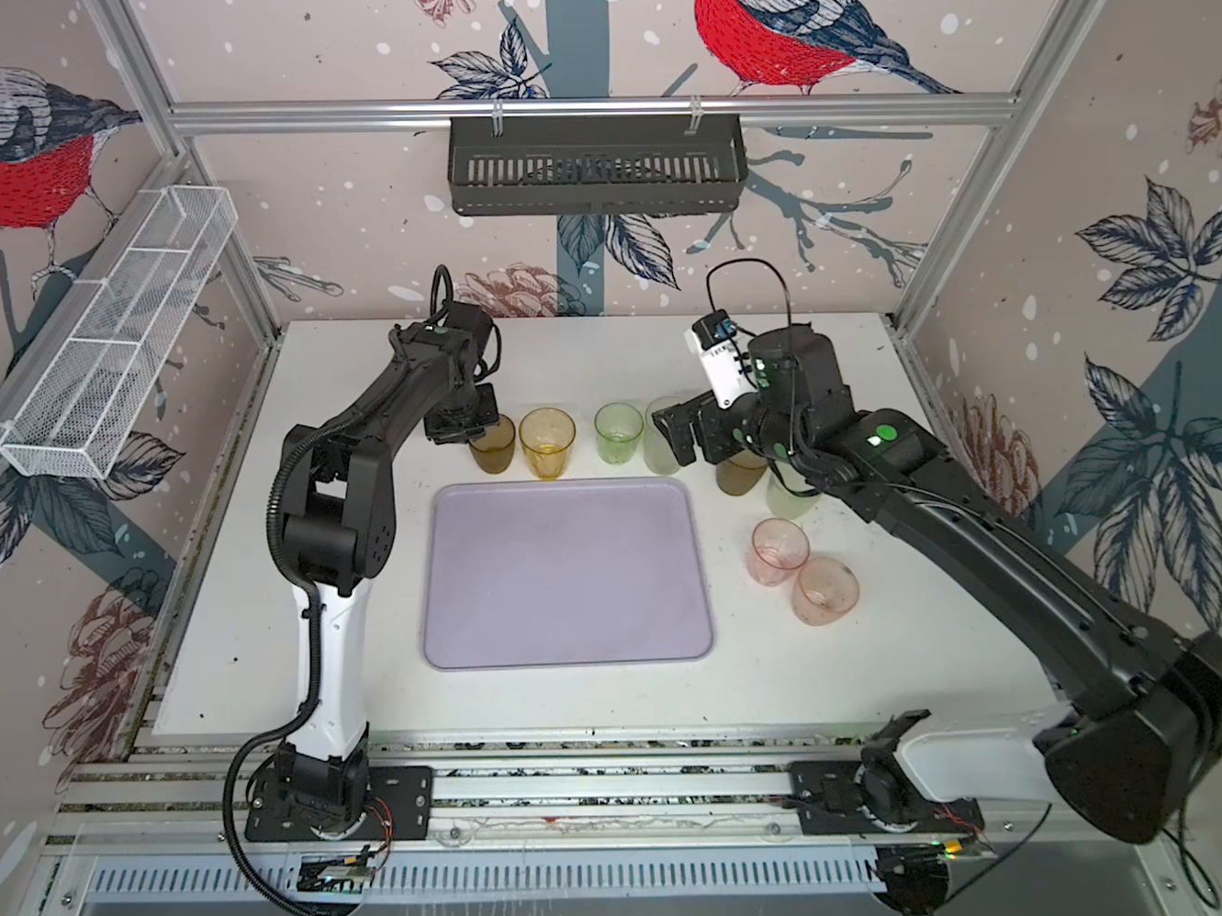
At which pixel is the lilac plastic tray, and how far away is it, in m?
(577, 573), 0.911 m
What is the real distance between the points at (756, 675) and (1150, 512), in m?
0.48
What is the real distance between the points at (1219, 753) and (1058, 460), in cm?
51.5
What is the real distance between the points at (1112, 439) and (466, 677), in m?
0.83
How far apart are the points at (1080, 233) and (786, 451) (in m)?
0.57
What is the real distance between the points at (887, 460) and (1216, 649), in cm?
21.1
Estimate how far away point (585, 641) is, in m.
0.86
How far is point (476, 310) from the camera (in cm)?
83.9
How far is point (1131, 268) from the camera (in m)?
0.76
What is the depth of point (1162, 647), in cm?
41.5
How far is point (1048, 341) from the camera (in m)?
0.89
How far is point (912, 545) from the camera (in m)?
0.51
